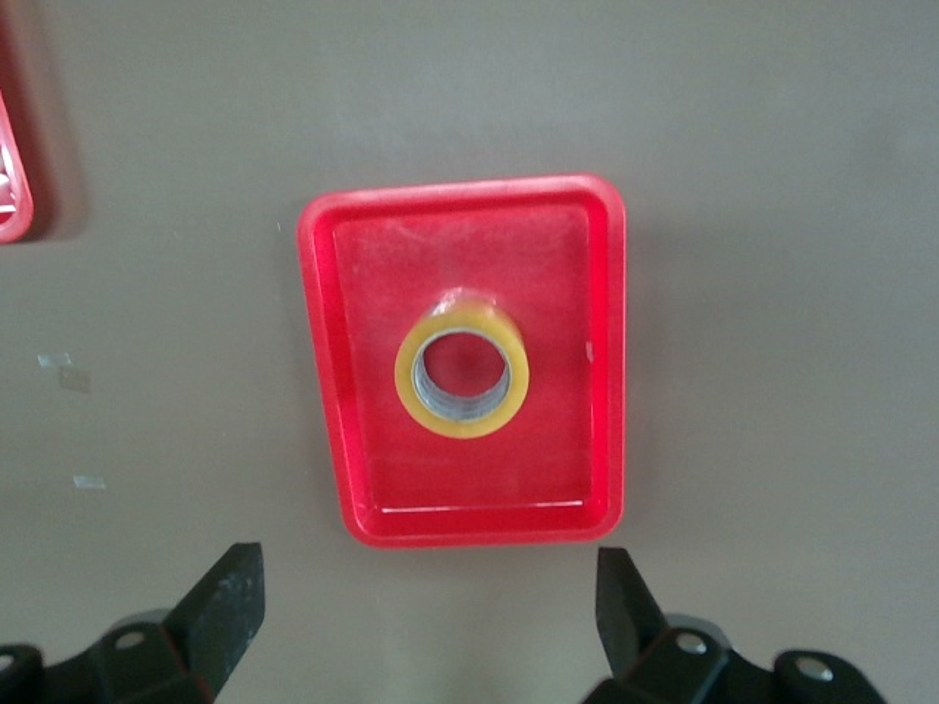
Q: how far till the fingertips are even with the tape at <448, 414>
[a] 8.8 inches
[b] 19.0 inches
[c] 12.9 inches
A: c
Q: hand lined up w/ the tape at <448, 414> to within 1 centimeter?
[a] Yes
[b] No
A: b
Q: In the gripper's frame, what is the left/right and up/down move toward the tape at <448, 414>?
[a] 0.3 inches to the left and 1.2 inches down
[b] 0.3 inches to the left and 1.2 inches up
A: a
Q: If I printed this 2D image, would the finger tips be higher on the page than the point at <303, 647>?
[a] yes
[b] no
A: a
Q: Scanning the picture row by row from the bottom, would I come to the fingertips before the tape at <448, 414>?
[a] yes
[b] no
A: a
